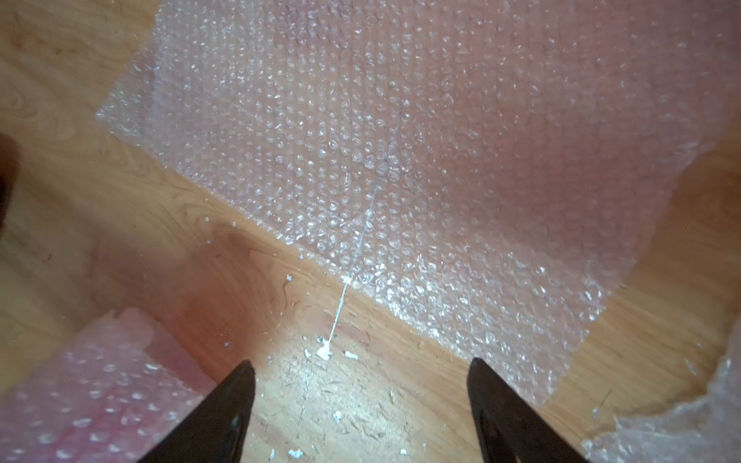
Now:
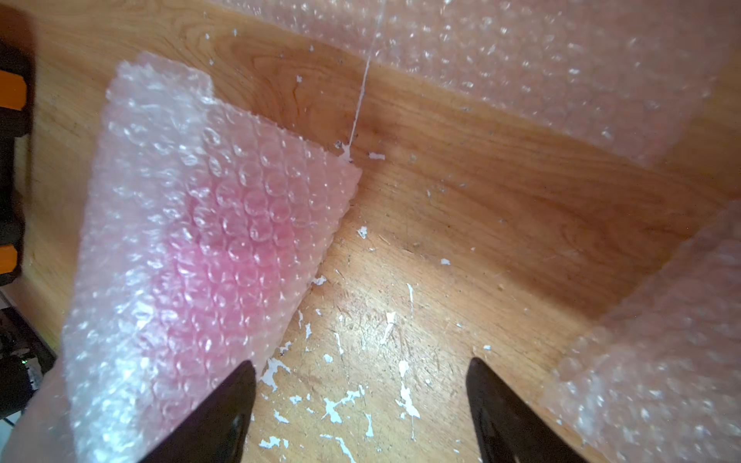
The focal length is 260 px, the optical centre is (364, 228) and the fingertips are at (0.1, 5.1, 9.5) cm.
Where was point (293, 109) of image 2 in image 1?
[282, 301]
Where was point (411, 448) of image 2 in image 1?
out of view
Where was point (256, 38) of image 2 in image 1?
[253, 234]
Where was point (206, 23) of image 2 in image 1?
[207, 208]
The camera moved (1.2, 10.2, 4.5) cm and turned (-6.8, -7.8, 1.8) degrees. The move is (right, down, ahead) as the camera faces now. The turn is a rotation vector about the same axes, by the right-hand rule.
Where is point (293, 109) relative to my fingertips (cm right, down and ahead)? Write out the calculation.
Match in image 1: (282, 301)
Lens distortion: small, but non-square pixels can throw off triangulation
Depth by eye ≈ 16.9 cm
Right of the camera ≈ -4.6 cm
Down from the camera ≈ -7.2 cm
Offset = (right, down, depth) - fingertips = (-4.6, -7.2, 16.9) - (0.1, 5.1, 9.5) = (-4.7, -12.3, 7.4) cm
Between the fingers? no
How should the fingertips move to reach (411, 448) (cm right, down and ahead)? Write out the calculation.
Match in image 1: out of view, so can't triangulate
Depth by eye ≈ 15.8 cm
Right of the camera ≈ 2.9 cm
Down from the camera ≈ 12.5 cm
Offset = (right, down, depth) - fingertips = (2.9, 12.5, 15.8) - (0.1, 5.1, 9.5) = (2.8, 7.4, 6.3) cm
Between the fingers? no
